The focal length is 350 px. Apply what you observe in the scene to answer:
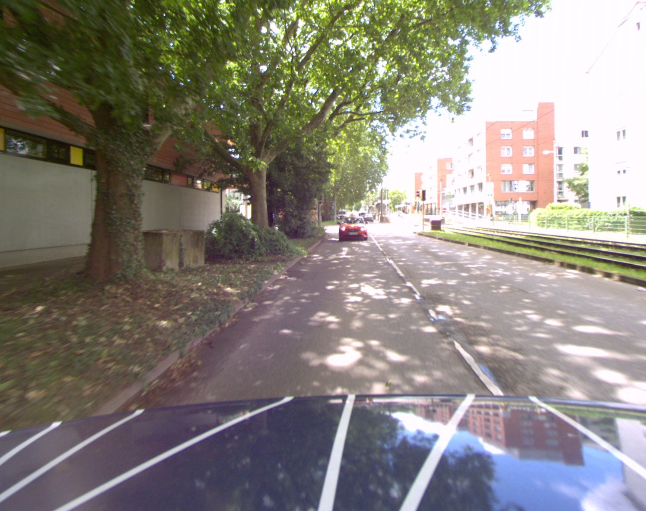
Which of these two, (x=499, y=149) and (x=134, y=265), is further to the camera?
(x=499, y=149)

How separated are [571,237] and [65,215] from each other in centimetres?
2419

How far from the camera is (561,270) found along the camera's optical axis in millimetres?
8693

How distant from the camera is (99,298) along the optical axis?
18.4 ft

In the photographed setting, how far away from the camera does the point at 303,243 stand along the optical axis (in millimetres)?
17571

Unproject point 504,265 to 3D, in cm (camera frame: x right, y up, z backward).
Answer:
(535, -31, -997)

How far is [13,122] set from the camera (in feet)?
9.52

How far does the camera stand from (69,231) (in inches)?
491

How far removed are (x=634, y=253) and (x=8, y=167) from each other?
2067cm

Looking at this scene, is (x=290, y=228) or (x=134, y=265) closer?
(x=134, y=265)

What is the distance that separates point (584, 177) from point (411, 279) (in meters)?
51.6

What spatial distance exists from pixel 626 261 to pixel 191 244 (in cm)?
1345

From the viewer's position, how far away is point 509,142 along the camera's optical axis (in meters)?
51.6

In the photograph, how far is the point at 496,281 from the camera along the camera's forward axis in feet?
26.2

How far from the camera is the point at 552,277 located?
8163mm

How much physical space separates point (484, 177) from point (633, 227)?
3778cm

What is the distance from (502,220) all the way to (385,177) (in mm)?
29541

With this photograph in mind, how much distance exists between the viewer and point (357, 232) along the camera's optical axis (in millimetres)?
20816

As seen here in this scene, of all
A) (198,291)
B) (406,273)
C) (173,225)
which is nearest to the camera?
(198,291)

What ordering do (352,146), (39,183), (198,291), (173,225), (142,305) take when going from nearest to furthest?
(142,305) → (198,291) → (39,183) → (173,225) → (352,146)

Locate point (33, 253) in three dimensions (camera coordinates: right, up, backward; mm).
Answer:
(-8438, 128, -11251)

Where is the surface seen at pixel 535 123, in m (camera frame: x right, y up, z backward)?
(33.73, 20.64, -51.02)

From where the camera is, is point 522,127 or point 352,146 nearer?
point 352,146
